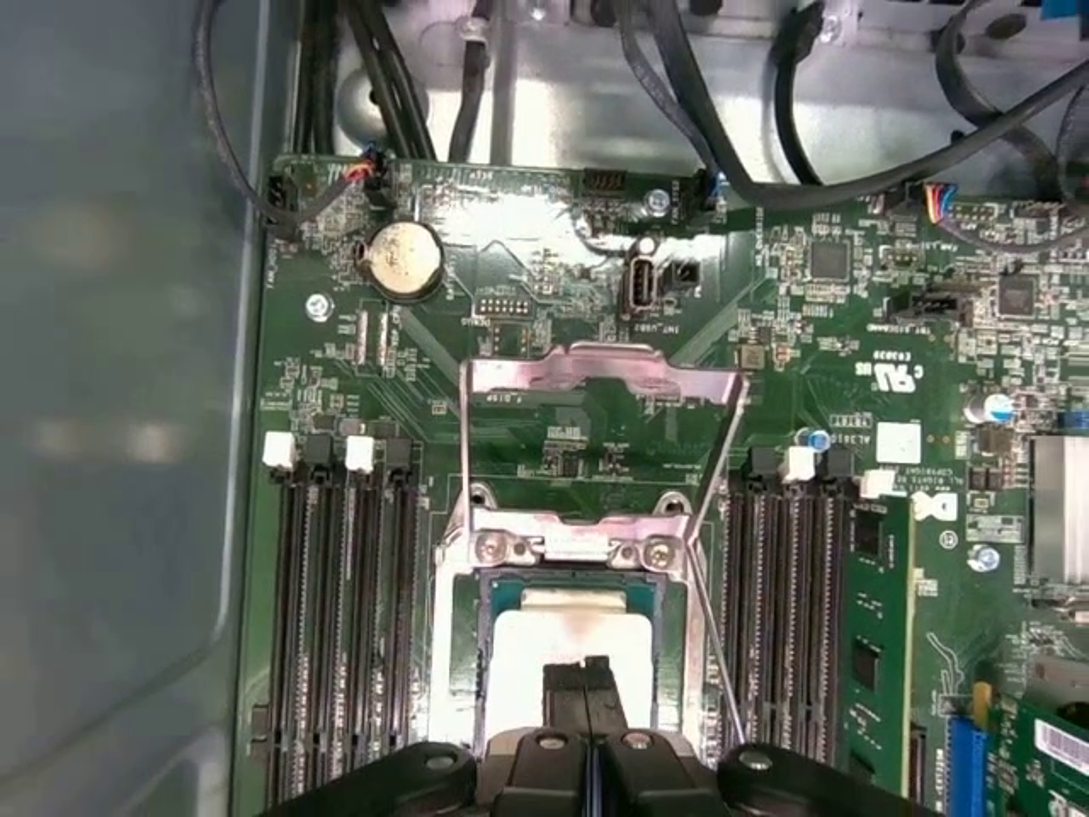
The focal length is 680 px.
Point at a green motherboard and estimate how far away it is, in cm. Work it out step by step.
Location: (890, 365)
Opposite edges: (252, 484), (1032, 522)
Span in pixels = √((1032 − 252)² + (522 − 484)²) = 781 px
Real span ≈ 22.5 cm
Distance = focal length × real span / span in pixels = 680 × 22.5 / 781 = 19.6 cm
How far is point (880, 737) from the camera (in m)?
0.168
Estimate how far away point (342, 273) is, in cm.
19.0
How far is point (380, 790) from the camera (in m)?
0.092
